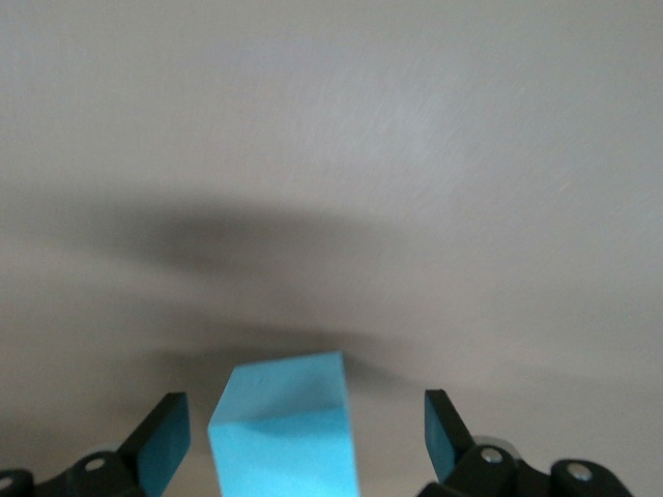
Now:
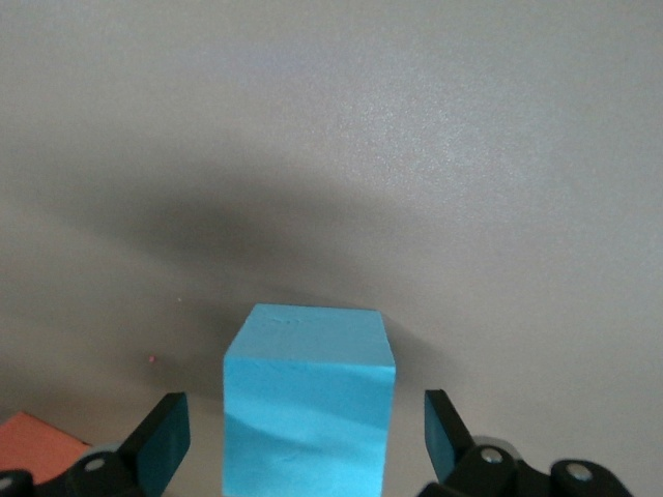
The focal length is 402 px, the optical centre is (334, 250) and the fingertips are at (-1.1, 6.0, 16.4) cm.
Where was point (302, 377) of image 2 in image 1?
[273, 432]
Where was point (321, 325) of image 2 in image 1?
[289, 379]
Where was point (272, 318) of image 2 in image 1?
[248, 379]
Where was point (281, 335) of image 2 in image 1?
[255, 395]
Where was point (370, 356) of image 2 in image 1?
[328, 403]
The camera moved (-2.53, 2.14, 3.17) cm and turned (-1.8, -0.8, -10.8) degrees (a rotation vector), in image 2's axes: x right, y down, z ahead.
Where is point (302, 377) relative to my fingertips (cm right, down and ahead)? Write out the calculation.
In image 1: (273, 432)
Lens distortion: small
With the camera's turn undone = (273, 432) rotated by (1.8, 0.8, 10.8) degrees = (248, 403)
Shift in x = 248 - 302 = -54 px
Pixels from centre = 248 - 334 = -86 px
Depth = (focal length · move right - pixels from centre · move ahead) / shift = (402 · (-2.53) - (-86) · 3.17) / (-54) = (-1017.06 - (-272.62)) / (-54) = -744.44 / (-54) = 13.8 cm
Right of the camera = (x - centre x) · depth / focal length = (302 - 334) · 13.8 / 402 = -1.1 cm
Down from the camera = (y - centre y) · depth / focal length = (377 - 250) · 13.8 / 402 = 4.4 cm
From the fingertips = (right, down, depth) - fingertips = (-1.1, 4.4, 13.8) - (-1.1, 6.0, 16.4) = (0.0, -1.6, -2.6) cm
Would closing now pinch that exact spot? no
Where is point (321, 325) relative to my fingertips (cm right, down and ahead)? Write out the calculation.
In image 1: (289, 379)
Lens distortion: small
With the camera's turn undone = (289, 379) rotated by (1.8, 0.8, 10.8) degrees = (273, 355)
Shift in x = 273 - 321 = -48 px
Pixels from centre = 273 - 334 = -61 px
Depth = (focal length · move right - pixels from centre · move ahead) / shift = (402 · (-2.53) - (-61) · 3.17) / (-48) = (-1017.06 - (-193.37)) / (-48) = -823.69 / (-48) = 17.2 cm
Right of the camera = (x - centre x) · depth / focal length = (321 - 334) · 17.2 / 402 = -0.6 cm
Down from the camera = (y - centre y) · depth / focal length = (325 - 250) · 17.2 / 402 = 3.2 cm
From the fingertips = (right, down, depth) - fingertips = (-0.6, 3.2, 17.2) - (-1.1, 6.0, 16.4) = (0.5, -2.8, 0.8) cm
Would closing now pinch that exact spot? no
